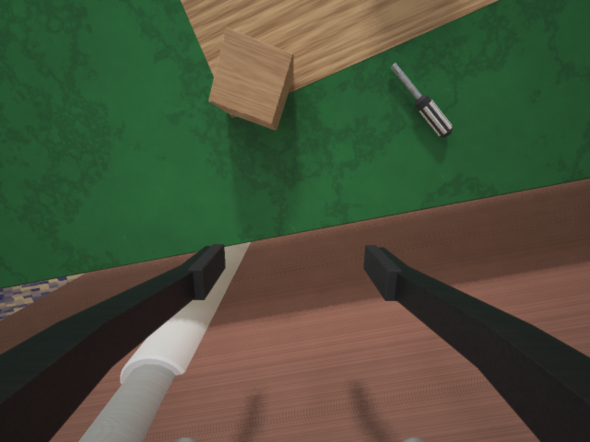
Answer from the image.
Which one is less deep in the scene, the screwdriver at [426, 106] or the spot at pixel [339, 315]?
a) the spot at pixel [339, 315]
b) the screwdriver at [426, 106]
b
i need the depth for the spot at pixel [266, 53]
a) 65.2 cm
b) 19.1 cm
c) 35.3 cm
d) 10.3 cm
b
Which has the larger depth value, the spot at pixel [406, 10] or the cube at [252, 79]?
a) the spot at pixel [406, 10]
b) the cube at [252, 79]
a
how far away is the spot at pixel [341, 265] from the camera in this shot
a) 76.9 cm
b) 51.3 cm
c) 34.3 cm
b
What's the z-distance of the spot at pixel [132, 261] from the camera?
a) 56.7 cm
b) 29.5 cm
b
What distance separates the spot at pixel [187, 195] from the camera?
a) 4.7 cm
b) 15.3 cm
c) 27.4 cm
d) 8.5 cm
c
Depth estimate for the spot at pixel [45, 192], please.
a) 17.1 cm
b) 10.7 cm
c) 27.3 cm
c
